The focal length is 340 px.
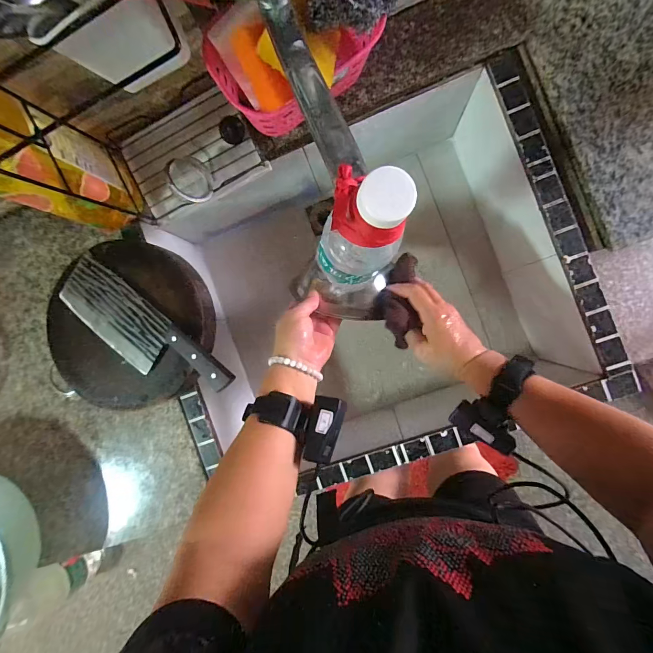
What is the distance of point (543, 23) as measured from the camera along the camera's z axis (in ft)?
1.532

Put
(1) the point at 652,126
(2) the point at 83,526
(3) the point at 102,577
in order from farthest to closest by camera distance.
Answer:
(3) the point at 102,577
(2) the point at 83,526
(1) the point at 652,126

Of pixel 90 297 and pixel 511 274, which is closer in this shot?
pixel 90 297

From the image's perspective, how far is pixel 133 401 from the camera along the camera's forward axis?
50.8 centimetres

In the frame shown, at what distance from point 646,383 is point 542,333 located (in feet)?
2.812

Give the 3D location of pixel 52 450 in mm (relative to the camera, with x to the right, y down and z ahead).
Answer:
(-461, 208, 572)

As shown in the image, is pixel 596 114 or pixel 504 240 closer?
pixel 596 114

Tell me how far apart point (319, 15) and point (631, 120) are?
17.25 inches

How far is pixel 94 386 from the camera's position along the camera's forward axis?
0.518 m

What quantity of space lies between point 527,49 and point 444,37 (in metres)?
0.119

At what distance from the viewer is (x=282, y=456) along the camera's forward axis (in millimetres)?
357

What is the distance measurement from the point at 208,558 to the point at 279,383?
17.2cm

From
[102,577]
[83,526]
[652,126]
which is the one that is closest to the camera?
[652,126]

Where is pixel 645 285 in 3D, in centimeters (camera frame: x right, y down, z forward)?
(107.4, -13.8, 114.8)

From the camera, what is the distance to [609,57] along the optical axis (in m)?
0.463

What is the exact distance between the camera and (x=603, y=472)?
0.985 feet

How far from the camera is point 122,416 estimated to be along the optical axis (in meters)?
0.560

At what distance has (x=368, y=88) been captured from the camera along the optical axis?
0.488 m

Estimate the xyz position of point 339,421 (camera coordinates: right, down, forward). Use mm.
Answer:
(14, 102, 368)

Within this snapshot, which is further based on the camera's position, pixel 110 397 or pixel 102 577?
pixel 102 577

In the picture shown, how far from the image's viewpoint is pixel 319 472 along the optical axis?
52.4 centimetres

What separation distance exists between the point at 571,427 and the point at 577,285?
0.832 ft

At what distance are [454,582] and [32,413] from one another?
69.2 centimetres
